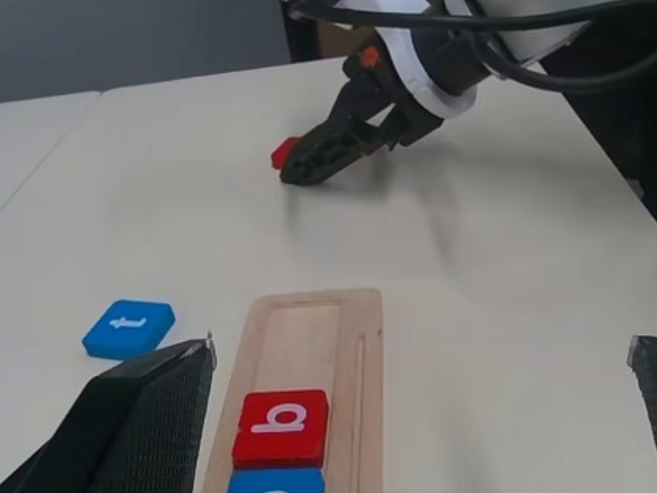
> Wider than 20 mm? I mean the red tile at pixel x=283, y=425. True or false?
true
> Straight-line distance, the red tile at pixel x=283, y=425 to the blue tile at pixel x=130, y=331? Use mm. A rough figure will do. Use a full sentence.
The actual distance between the red tile at pixel x=283, y=425 and the blue tile at pixel x=130, y=331 is close to 107 mm.
